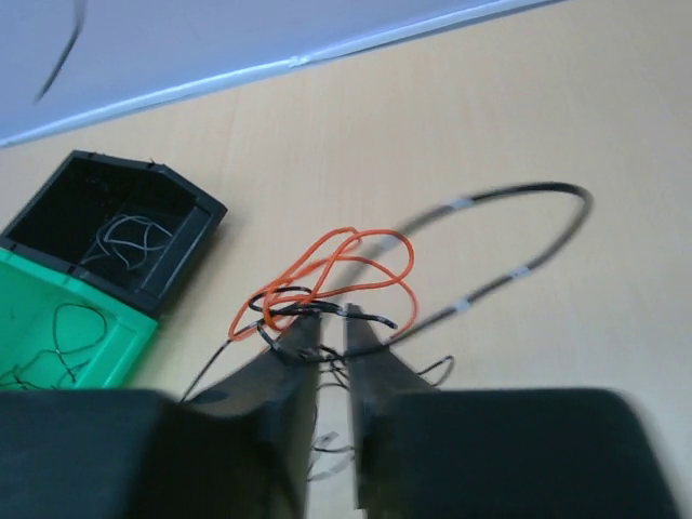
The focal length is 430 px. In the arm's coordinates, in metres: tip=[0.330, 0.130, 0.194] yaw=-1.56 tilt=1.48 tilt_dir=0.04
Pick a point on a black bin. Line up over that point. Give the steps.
Black bin: at (119, 224)
Spot straight below the gripper: (419, 429)
Error right in the picture: about -0.309 m
Error up in the picture: about 0.238 m
Picture right, in the arm's axes = (cos(yaw), sin(yaw)) = (cos(-1.56), sin(-1.56)) = (0.011, -1.000)
Picture up, in the arm's axes = (-sin(yaw), cos(yaw)) = (1.000, 0.011)
Move = error right * picture right + error up * picture up = -0.309 * (0.011, -1.000) + 0.238 * (1.000, 0.011) = (0.235, 0.312) m
Goal = tip + move = (0.330, 0.130) + (0.235, 0.312) = (0.565, 0.442) m
Distance to move = sqrt(0.235^2 + 0.312^2) = 0.391 m
Lined up to begin with (within 0.02 m)? 0.391 >= 0.02, so no
